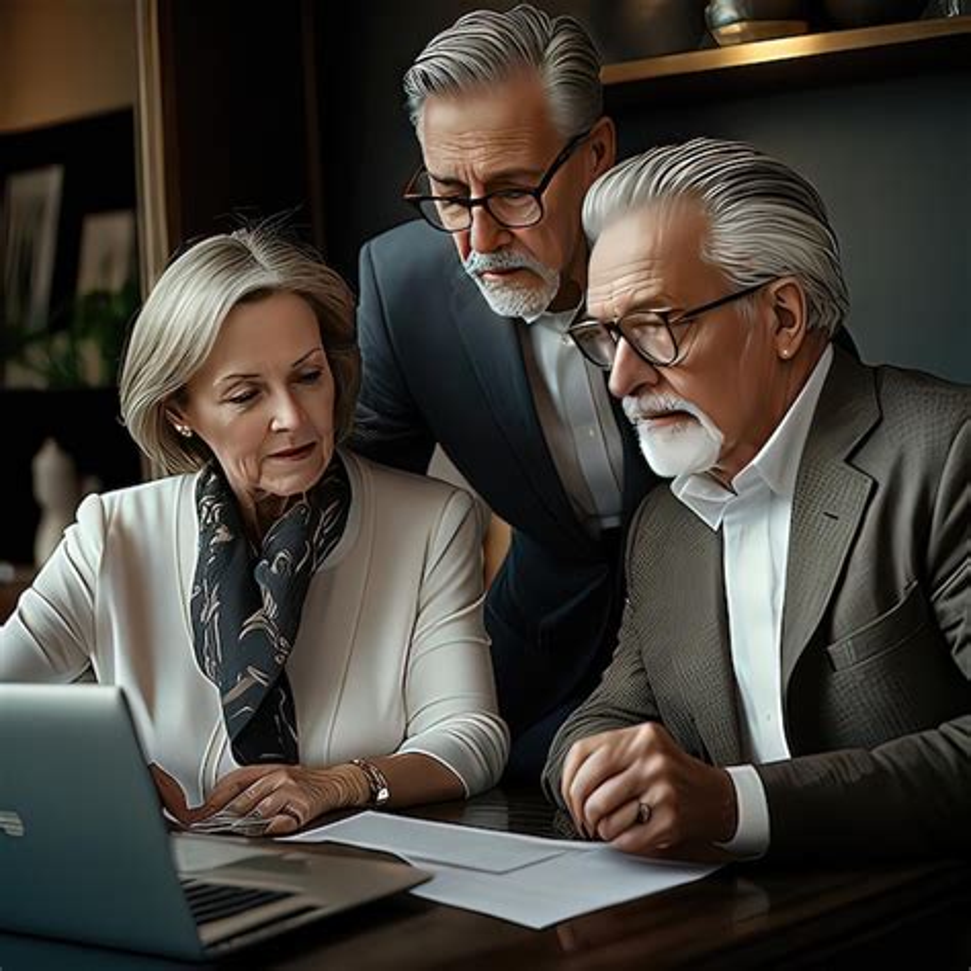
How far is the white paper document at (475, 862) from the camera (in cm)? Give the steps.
Endpoints: (292, 837), (663, 891)
True span ≈ 33.6 cm
Apparent span = √((663 - 292)² + (891 - 837)²) = 375 px
Focal length ≈ 1930 px
Depth = focal length × true span / apparent span = 1930 × 33.6 / 375 = 172.9 cm
